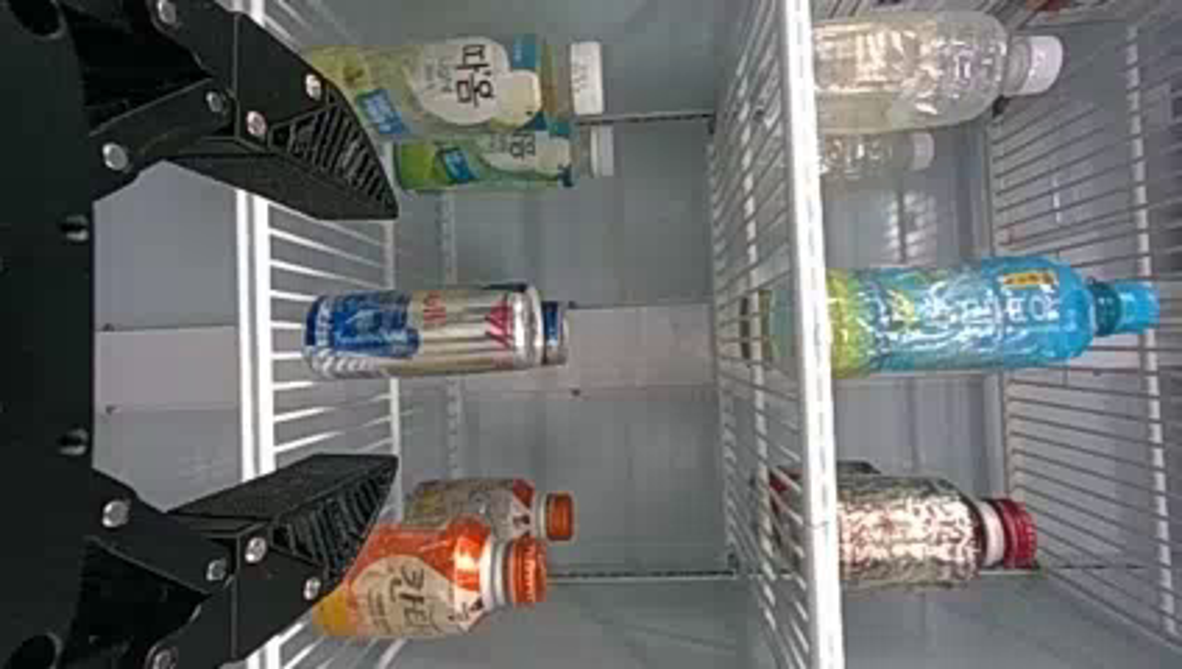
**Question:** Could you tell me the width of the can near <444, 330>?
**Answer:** The can near <444, 330> has a width of 1.9 inches.

